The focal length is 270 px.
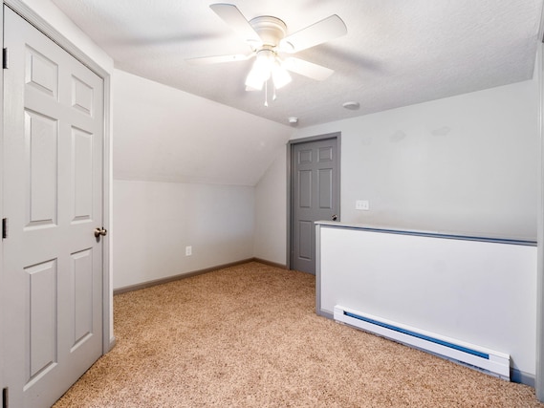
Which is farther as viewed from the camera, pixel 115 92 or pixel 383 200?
pixel 383 200

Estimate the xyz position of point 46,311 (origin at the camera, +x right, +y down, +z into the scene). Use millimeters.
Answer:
(-1223, 585, 1450)

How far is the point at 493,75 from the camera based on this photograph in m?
2.41

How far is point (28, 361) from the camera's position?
1335mm

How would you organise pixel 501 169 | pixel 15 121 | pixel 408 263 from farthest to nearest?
1. pixel 501 169
2. pixel 408 263
3. pixel 15 121

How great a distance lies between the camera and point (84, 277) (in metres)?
1.75

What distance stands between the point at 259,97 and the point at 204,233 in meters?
2.19

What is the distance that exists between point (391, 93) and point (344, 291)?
2.04 m

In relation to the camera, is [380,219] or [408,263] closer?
[408,263]

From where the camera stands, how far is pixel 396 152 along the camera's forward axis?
3.28m

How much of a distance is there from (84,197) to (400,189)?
3.13 m

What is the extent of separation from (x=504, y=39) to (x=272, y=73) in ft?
5.12

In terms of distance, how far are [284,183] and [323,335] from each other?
2.57 meters

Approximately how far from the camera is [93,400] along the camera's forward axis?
5.03 ft

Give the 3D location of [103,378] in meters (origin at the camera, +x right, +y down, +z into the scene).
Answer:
(-1.08, 1.12, 1.72)

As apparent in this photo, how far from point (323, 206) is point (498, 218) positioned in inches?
77.3

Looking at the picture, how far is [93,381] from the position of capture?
1.69 m

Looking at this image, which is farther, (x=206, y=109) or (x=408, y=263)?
(x=206, y=109)

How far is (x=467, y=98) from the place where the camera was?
9.22 feet

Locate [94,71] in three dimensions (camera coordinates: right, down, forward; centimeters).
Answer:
(-121, -91, 183)

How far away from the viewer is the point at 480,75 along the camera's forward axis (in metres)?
2.39

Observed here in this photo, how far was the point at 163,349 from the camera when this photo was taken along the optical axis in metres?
2.06

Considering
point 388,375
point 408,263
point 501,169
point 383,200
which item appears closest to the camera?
point 388,375
